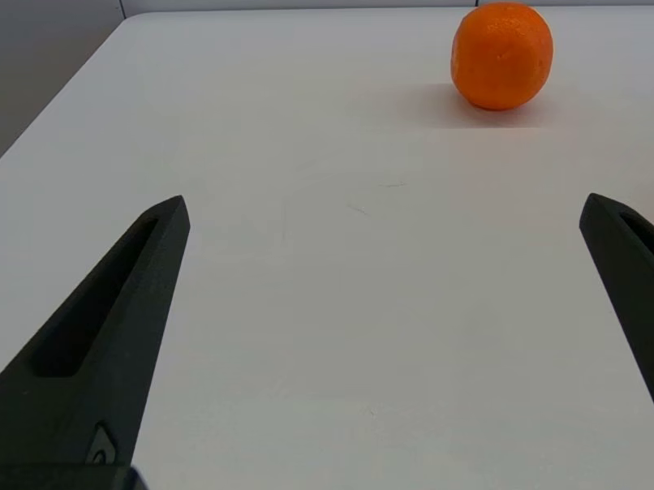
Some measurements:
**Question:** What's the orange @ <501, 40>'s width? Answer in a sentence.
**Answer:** From the image, the width of the orange @ <501, 40> is estimated at 7.0 cm.

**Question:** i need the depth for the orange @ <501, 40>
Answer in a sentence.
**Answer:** The orange @ <501, 40> sits 36.0 cm from the camera.

